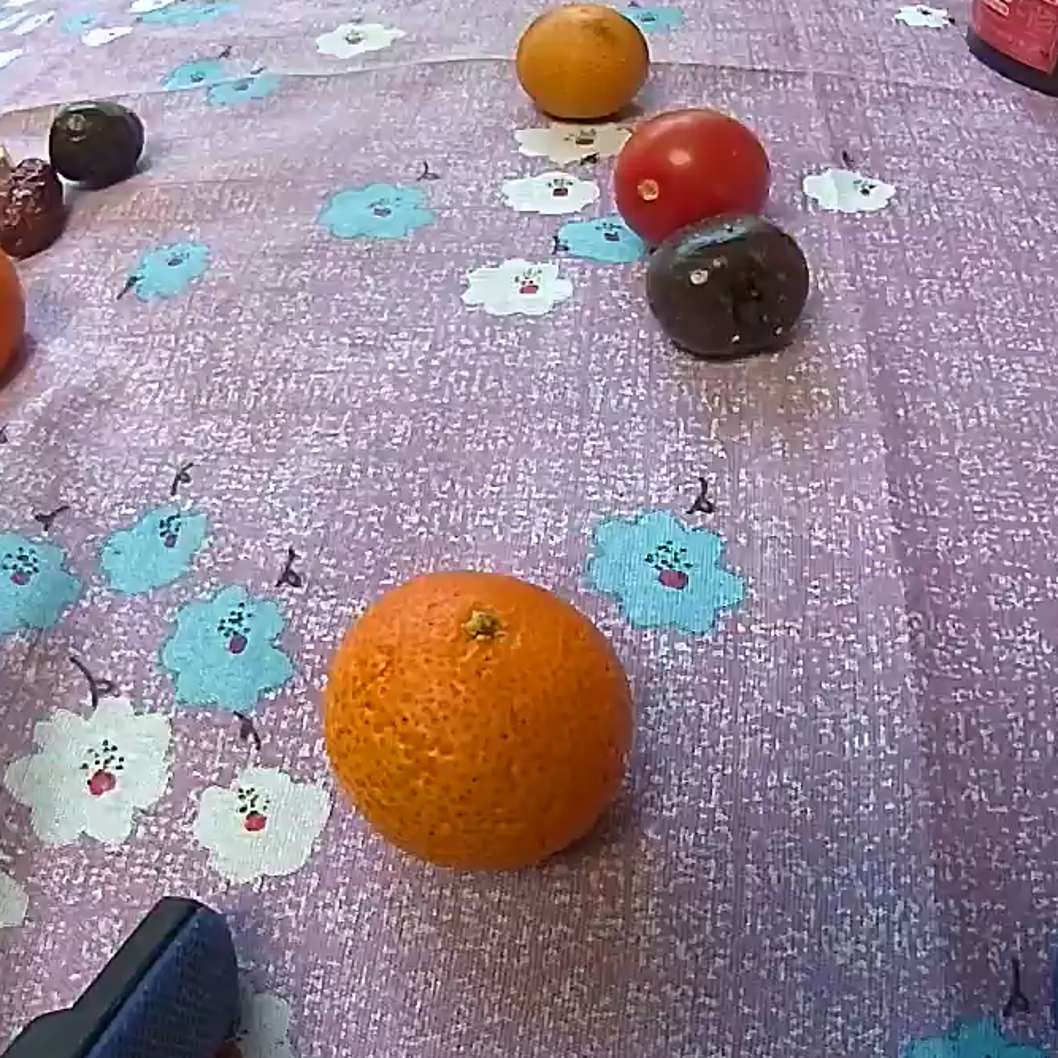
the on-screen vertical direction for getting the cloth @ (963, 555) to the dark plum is up
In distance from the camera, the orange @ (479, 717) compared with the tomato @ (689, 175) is closer.
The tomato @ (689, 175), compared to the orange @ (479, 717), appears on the right side in the image.
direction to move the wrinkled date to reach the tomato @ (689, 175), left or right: right
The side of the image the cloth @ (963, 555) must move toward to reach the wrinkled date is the left.
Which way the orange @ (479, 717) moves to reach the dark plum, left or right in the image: right.
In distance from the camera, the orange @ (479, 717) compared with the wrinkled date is closer.
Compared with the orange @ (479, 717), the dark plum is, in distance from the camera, farther.
